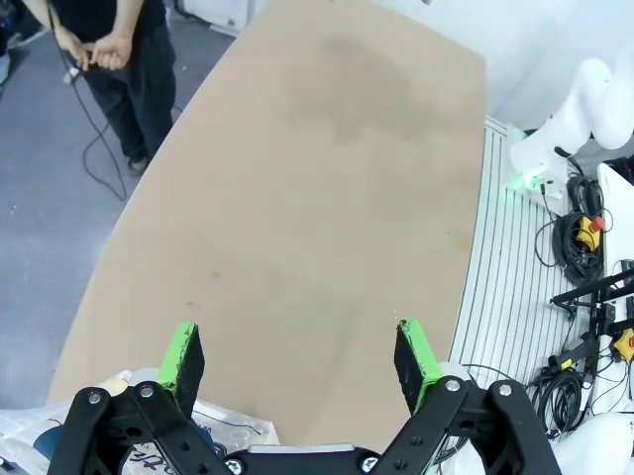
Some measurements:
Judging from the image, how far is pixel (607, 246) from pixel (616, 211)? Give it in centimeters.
I'd say 17.3 cm.
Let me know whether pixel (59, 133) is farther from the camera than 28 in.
Yes
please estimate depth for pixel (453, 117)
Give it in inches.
Looks like 29.0 in.
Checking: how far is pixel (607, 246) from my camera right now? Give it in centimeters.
87.3 cm.
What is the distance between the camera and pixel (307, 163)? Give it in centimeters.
Looks like 62.5 cm.
